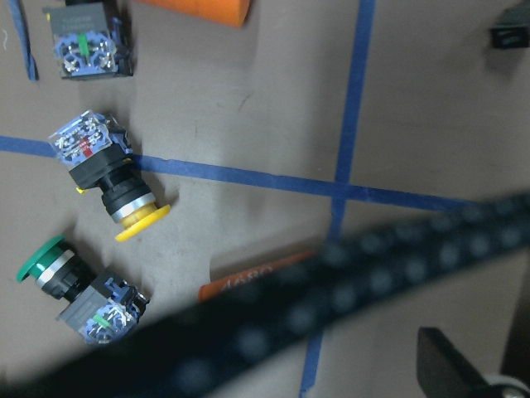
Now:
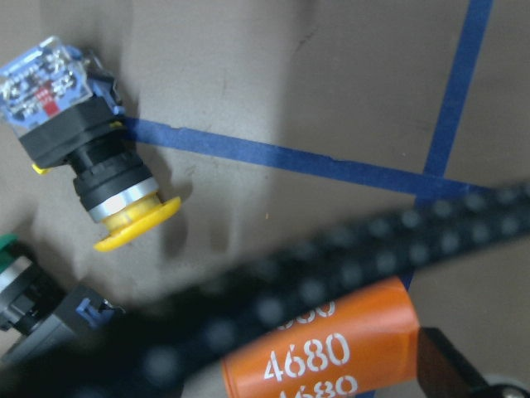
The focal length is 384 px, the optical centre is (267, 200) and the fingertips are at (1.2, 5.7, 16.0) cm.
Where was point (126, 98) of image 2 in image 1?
[133, 142]
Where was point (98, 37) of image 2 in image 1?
[114, 105]
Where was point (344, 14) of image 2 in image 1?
[269, 81]
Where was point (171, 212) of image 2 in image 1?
[163, 214]
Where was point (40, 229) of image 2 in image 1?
[79, 232]
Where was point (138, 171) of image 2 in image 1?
[142, 188]
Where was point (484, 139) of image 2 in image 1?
[373, 156]
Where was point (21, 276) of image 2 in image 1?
[68, 262]
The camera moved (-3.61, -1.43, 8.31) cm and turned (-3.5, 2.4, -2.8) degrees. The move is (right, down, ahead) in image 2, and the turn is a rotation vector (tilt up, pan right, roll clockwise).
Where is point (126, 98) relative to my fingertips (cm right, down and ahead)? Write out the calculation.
Match in image 1: (133, 142)
Lens distortion: small
Corrected for the turn = (133, 142) rotated by (3.5, -2.4, 2.8) degrees = (117, 110)
Disparity in y = 110 - 98 = 12 px
Pixels from centre = 110 - 200 = -90 px
Depth = (focal length * move down - pixels from centre * move ahead) / disparity = (384 * (-1.43) - (-90) * 8.31) / 12 = (-549.12 - (-747.9)) / 12 = 198.78 / 12 = 16.6 cm
Right of the camera = (x - centre x) * depth / focal length = (126 - 267) * 16.6 / 384 = -6.1 cm
Down from the camera = (y - centre y) * depth / focal length = (98 - 200) * 16.6 / 384 = -4.4 cm
Offset = (right, down, depth) - fingertips = (-6.1, -4.4, 16.6) - (1.2, 5.7, 16.0) = (-7.3, -10.1, 0.6) cm
Would closing now pinch that exact spot? no
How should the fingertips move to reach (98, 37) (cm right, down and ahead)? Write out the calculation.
Match in image 1: (114, 105)
Lens distortion: small
Corrected for the turn = (114, 105) rotated by (3.5, -2.4, 2.8) degrees = (98, 70)
Disparity in y = 70 - 37 = 33 px
Pixels from centre = 70 - 200 = -130 px
Depth = (focal length * move down - pixels from centre * move ahead) / disparity = (384 * (-1.43) - (-130) * 8.31) / 33 = (-549.12 - (-1080.3)) / 33 = 531.18 / 33 = 16.1 cm
Right of the camera = (x - centre x) * depth / focal length = (98 - 267) * 16.1 / 384 = -7.1 cm
Down from the camera = (y - centre y) * depth / focal length = (37 - 200) * 16.1 / 384 = -6.8 cm
Offset = (right, down, depth) - fingertips = (-7.1, -6.8, 16.1) - (1.2, 5.7, 16.0) = (-8.3, -12.5, 0.1) cm
Would closing now pinch that exact spot? no
